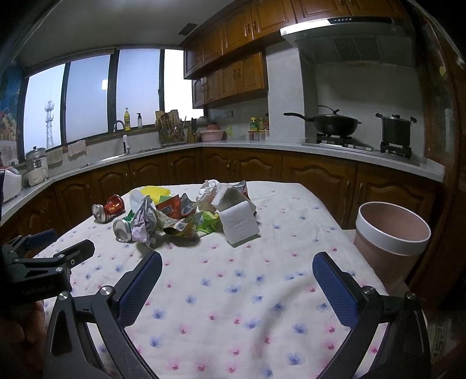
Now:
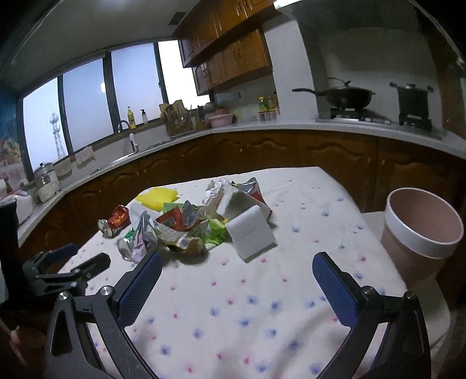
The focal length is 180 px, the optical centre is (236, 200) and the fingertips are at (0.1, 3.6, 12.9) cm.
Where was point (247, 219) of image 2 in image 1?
[237, 211]
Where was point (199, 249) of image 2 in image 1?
[192, 235]
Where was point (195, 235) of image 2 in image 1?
[190, 222]
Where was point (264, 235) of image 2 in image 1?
[250, 227]
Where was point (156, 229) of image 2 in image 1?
[157, 211]
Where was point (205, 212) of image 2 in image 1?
[198, 207]
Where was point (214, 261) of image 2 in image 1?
[205, 245]
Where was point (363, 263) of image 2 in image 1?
[334, 252]
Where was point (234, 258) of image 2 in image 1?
[223, 243]
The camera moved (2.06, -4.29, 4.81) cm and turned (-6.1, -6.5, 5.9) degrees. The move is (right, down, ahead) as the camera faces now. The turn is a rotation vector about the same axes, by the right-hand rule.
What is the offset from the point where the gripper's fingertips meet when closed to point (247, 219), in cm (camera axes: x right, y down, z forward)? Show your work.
In image 1: (237, 211)
Lens distortion: small
Without the rotation = (237, 211) rotated by (6.1, 6.5, -5.9) degrees = (258, 191)
Disparity in y = 191 - 219 = -28 px
Pixels from centre = 191 - 200 = -9 px
Depth = (focal length * move down - pixels from centre * move ahead) / disparity = (180 * (-4.29) - (-9) * 4.81) / (-28) = (-772.2 - (-43.29)) / (-28) = -728.91 / (-28) = 26.0 cm
Right of the camera = (x - centre x) * depth / focal length = (247 - 236) * 26.0 / 180 = 1.6 cm
Down from the camera = (y - centre y) * depth / focal length = (219 - 200) * 26.0 / 180 = 2.7 cm
Offset = (right, down, depth) - fingertips = (1.6, 2.7, 26.0) - (0.1, 3.6, 12.9) = (1.5, -0.9, 13.1) cm
Between the fingers? no
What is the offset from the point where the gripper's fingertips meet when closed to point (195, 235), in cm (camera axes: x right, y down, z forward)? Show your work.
In image 1: (190, 222)
Lens distortion: small
Without the rotation = (190, 222) rotated by (6.1, 6.5, -5.9) degrees = (213, 206)
Disparity in y = 206 - 235 = -29 px
Pixels from centre = 206 - 200 = 6 px
Depth = (focal length * move down - pixels from centre * move ahead) / disparity = (180 * (-4.29) - 6 * 4.81) / (-29) = (-772.2 - 28.86) / (-29) = -801.06 / (-29) = 27.6 cm
Right of the camera: about -6.4 cm
Down from the camera: about 5.5 cm
Offset = (right, down, depth) - fingertips = (-6.4, 5.5, 27.6) - (0.1, 3.6, 12.9) = (-6.5, 1.9, 14.7) cm
Between the fingers? no
